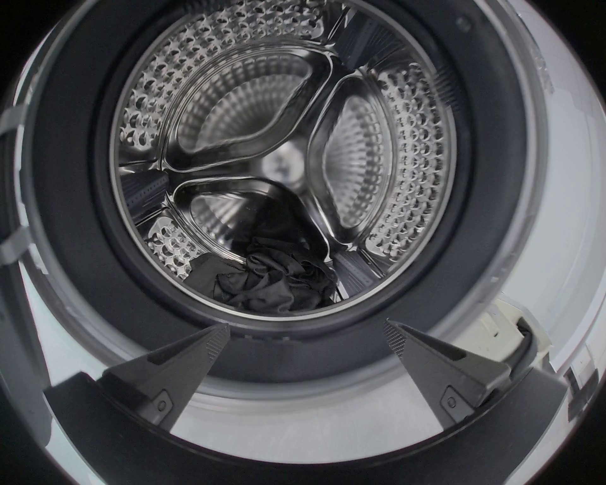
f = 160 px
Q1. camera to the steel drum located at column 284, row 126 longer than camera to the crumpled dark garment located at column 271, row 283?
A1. yep

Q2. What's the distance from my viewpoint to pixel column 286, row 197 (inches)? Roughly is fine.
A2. roughly 13 in

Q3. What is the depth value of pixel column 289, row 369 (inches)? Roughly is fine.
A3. roughly 5 in

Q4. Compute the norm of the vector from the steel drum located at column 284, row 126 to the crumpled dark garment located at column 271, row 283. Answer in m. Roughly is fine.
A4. roughly 0.26 m

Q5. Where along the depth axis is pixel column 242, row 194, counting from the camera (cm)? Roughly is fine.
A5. roughly 31 cm

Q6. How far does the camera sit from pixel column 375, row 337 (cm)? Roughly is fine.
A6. roughly 14 cm

